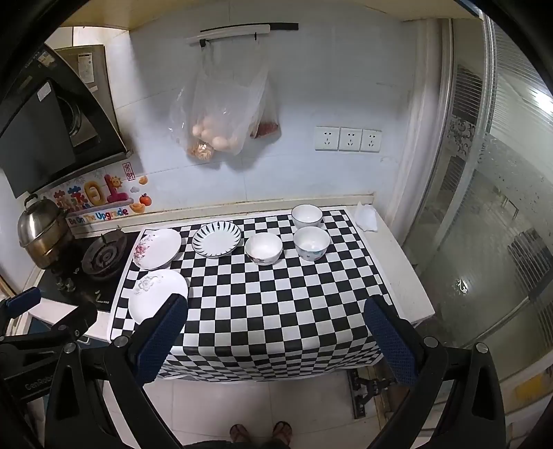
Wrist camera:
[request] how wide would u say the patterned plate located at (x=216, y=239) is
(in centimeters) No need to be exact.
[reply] 18 cm, roughly.
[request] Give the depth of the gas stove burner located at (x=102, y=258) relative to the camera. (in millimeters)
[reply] Looks like 650 mm.
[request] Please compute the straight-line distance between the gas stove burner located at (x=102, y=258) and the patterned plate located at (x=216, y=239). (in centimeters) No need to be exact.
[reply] Close to 50 cm.
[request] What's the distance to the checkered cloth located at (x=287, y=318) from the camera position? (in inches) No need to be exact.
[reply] It's about 20 in away.
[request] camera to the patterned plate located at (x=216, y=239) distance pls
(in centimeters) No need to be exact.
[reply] The camera is 75 cm from the patterned plate located at (x=216, y=239).
